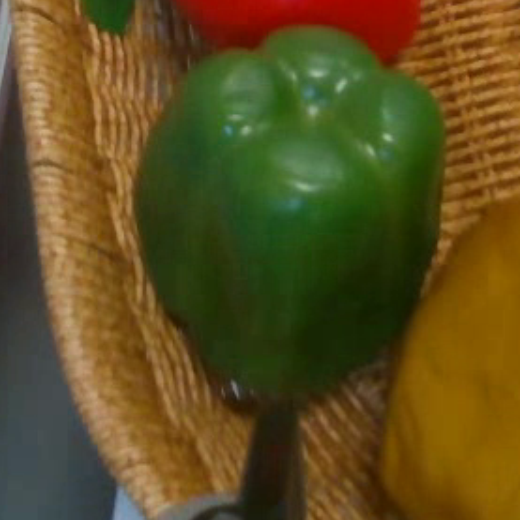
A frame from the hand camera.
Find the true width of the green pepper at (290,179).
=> 0.073 m
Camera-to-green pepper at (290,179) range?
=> 0.244 m
